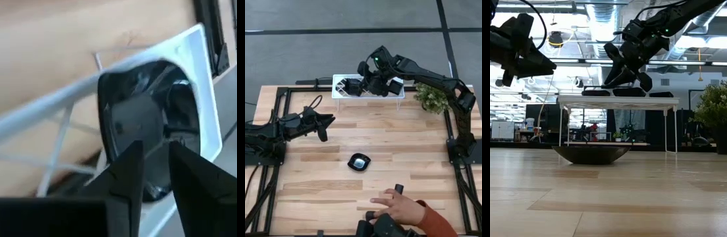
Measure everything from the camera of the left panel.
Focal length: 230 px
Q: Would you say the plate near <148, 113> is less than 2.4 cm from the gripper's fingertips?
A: nope
